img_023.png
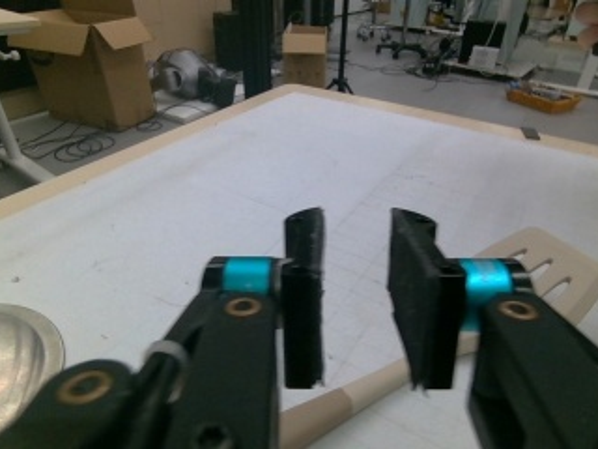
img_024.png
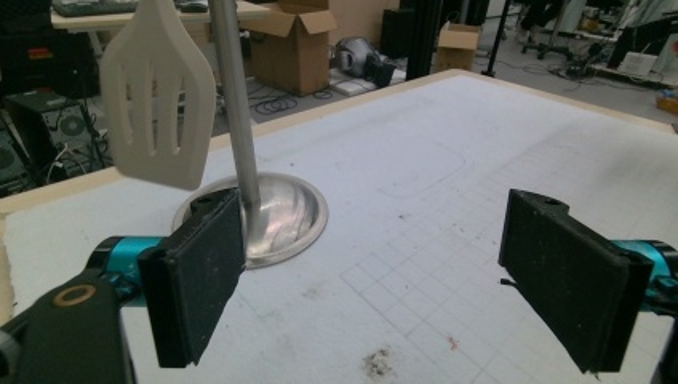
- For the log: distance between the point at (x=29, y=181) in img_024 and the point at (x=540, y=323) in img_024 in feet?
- 5.4 ft
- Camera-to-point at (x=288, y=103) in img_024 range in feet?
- 7.6 ft
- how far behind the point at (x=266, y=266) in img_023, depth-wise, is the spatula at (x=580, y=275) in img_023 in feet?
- 0.6 ft
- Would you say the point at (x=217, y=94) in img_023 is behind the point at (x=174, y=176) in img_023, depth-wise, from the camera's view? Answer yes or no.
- Yes
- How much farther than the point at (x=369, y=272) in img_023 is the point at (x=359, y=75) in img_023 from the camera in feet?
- 9.7 ft
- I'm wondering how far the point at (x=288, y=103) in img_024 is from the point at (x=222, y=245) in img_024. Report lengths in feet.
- 7.6 ft
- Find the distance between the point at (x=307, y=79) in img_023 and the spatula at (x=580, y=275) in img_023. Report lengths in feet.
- 9.2 ft
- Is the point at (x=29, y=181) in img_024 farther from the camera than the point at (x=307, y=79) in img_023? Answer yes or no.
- No
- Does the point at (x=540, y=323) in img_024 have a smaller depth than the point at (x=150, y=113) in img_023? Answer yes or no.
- Yes
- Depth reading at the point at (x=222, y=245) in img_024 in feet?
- 0.3 ft
